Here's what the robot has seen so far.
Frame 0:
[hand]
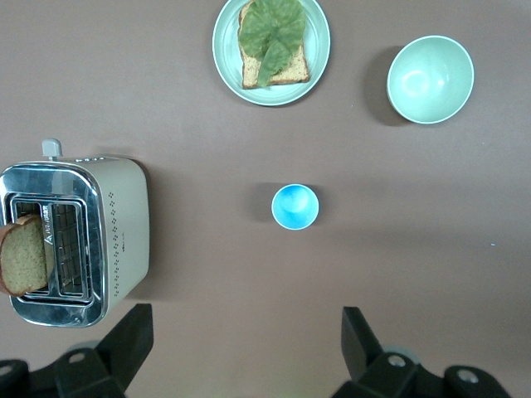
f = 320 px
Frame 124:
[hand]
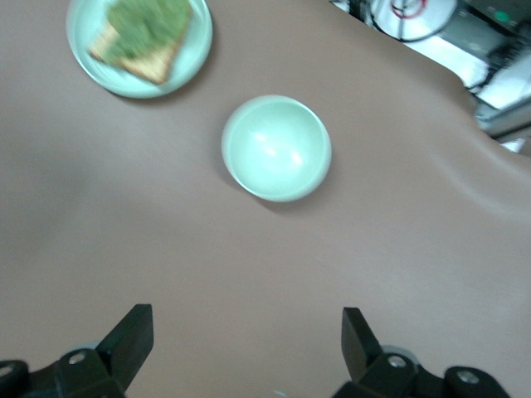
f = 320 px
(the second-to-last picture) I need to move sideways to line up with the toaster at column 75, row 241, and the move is 287 millimeters to the left.
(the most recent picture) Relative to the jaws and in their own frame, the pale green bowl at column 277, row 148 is 23 millimeters to the right, 113 millimeters up and 303 millimeters forward.
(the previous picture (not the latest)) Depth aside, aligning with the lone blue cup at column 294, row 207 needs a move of 58 millimeters to the right and 15 millimeters up.
